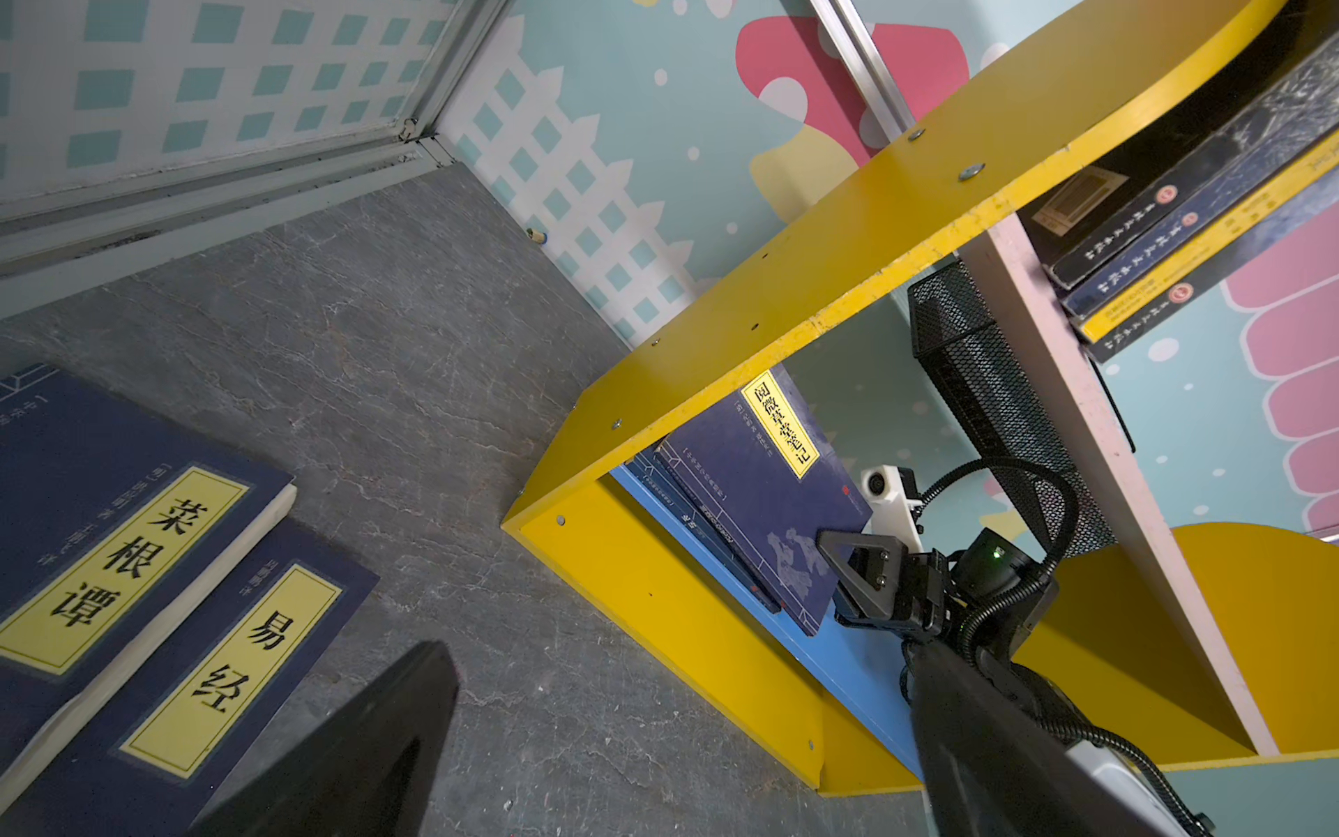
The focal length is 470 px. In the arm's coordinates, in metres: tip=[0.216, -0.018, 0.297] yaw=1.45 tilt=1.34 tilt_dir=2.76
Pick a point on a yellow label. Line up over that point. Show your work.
Yellow label: pixel (141, 553)
Going straight down, the gripper lands at: (247, 804)
Error right in the picture ~ -0.093 m
Error up in the picture ~ 0.081 m
Picture right, in the arm's axes = (cos(yaw), sin(yaw)) = (cos(1.45), sin(1.45)) = (0.121, 0.993)
Picture up, in the arm's axes = (-sin(yaw), cos(yaw)) = (-0.993, 0.121)
Move = error right * picture right + error up * picture up = -0.093 * (0.121, 0.993) + 0.081 * (-0.993, 0.121) = (-0.092, -0.083) m
New position = tip + move = (0.216, -0.018) + (-0.092, -0.083) = (0.124, -0.101) m
Length of the move = sqrt((-0.092)**2 + (-0.083)**2) = 0.124 m
Lined up before moving (within 0.02 m)? 0.124 >= 0.02, so no
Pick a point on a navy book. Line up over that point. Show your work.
Navy book: pixel (648, 469)
Going straight down, the gripper lands at: (247, 804)
Error right in the picture ~ 0.119 m
Error up in the picture ~ 0.179 m
Picture right, in the arm's axes = (cos(yaw), sin(yaw)) = (cos(1.45), sin(1.45)) = (0.121, 0.993)
Picture up, in the arm's axes = (-sin(yaw), cos(yaw)) = (-0.993, 0.121)
Move = error right * picture right + error up * picture up = 0.119 * (0.121, 0.993) + 0.179 * (-0.993, 0.121) = (-0.163, 0.140) m
New position = tip + move = (0.216, -0.018) + (-0.163, 0.140) = (0.053, 0.122) m
Length of the move = sqrt((-0.163)**2 + 0.140**2) = 0.215 m
Lined up before moving (within 0.02 m)? 0.215 >= 0.02, so no
